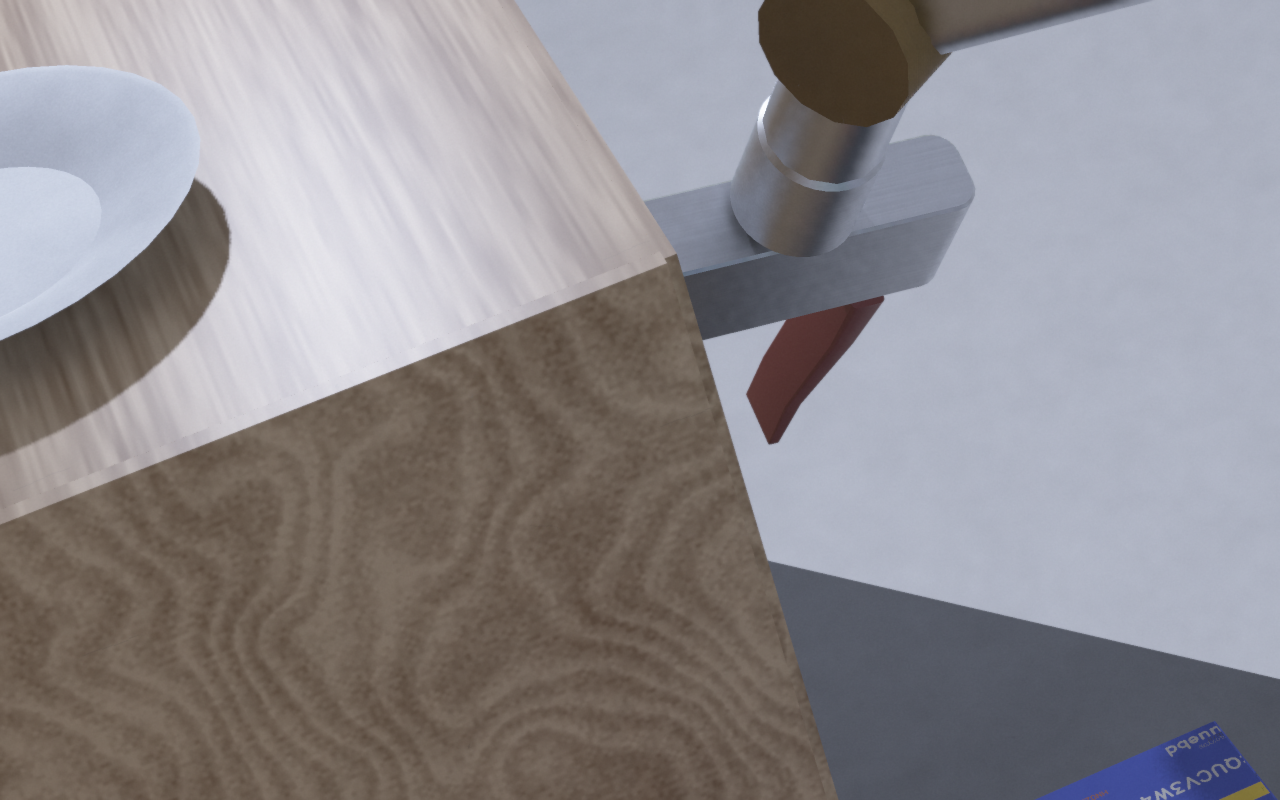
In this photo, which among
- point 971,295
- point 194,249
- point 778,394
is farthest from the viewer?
point 971,295

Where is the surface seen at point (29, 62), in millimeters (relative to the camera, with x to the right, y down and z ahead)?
(-176, -97, 1121)

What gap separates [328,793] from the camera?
100.6cm

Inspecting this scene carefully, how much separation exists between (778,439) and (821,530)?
138.6cm

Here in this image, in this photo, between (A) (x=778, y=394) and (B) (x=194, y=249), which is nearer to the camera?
(B) (x=194, y=249)

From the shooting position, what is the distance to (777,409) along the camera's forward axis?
4.543 ft

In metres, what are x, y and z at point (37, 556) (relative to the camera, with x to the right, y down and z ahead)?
(-0.146, 0.038, 0.943)

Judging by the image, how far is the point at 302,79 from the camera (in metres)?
1.073

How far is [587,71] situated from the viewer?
337.7cm

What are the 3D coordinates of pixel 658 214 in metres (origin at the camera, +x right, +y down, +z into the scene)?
(0.006, -0.060, 1.252)

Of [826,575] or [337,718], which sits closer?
[337,718]

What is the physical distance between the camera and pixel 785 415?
4.535 feet

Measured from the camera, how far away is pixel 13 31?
1.139 metres

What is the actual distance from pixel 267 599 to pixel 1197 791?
0.293 m

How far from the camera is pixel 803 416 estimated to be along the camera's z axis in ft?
9.500

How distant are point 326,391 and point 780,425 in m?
0.460

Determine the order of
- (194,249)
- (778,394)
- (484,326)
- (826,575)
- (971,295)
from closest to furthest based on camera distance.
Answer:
(484,326), (194,249), (778,394), (826,575), (971,295)

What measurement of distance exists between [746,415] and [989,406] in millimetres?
189

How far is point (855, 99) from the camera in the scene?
1.157 metres

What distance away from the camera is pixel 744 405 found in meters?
2.925

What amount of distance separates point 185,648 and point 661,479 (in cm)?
12.7

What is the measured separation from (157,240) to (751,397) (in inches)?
16.45
